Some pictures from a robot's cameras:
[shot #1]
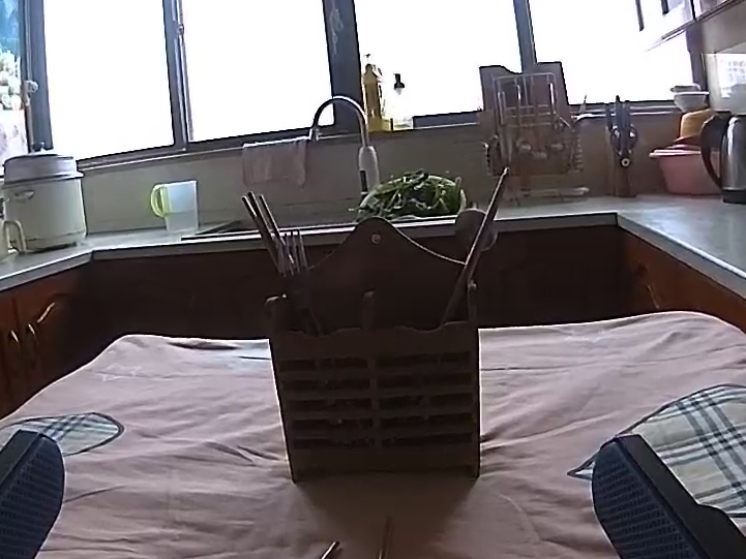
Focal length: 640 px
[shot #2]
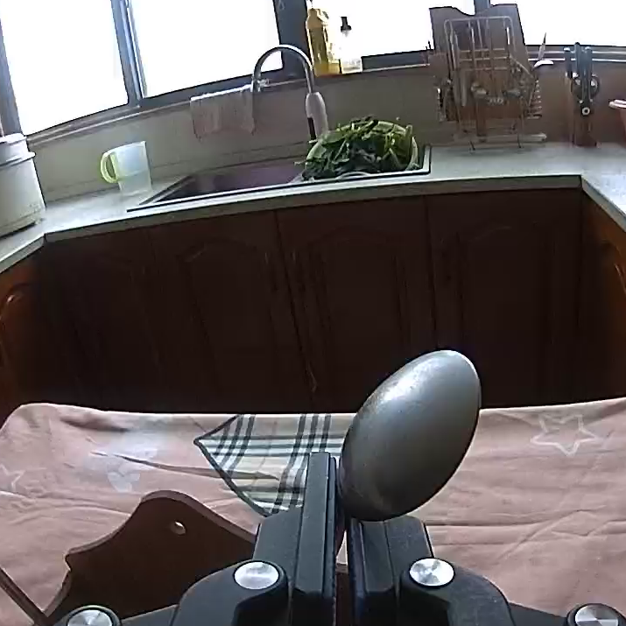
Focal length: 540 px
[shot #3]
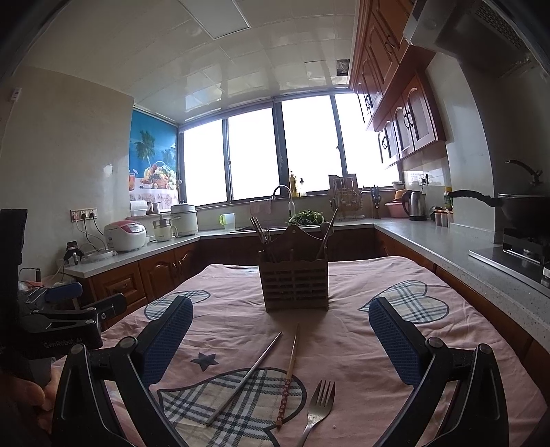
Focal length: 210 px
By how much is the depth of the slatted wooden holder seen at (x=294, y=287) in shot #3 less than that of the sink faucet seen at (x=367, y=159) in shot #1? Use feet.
5

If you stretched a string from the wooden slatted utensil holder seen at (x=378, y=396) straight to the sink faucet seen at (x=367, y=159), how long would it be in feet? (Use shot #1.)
5

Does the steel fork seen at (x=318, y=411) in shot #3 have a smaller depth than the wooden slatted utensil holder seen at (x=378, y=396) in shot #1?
yes

